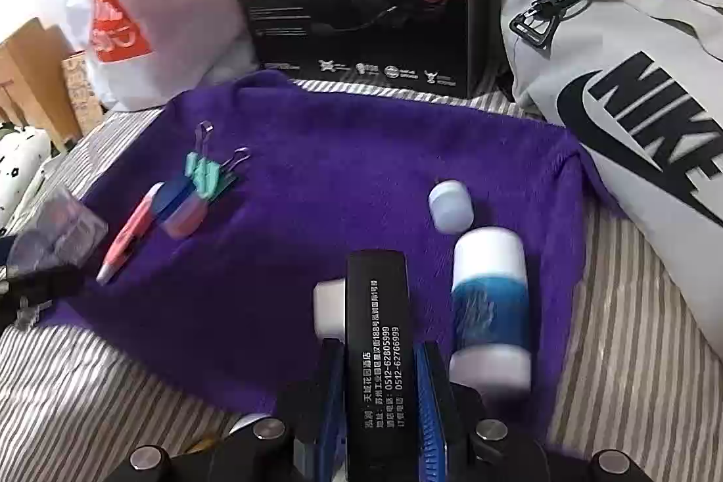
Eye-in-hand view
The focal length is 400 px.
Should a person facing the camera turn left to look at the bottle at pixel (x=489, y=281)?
yes

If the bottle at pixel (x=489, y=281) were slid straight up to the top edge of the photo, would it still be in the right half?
yes

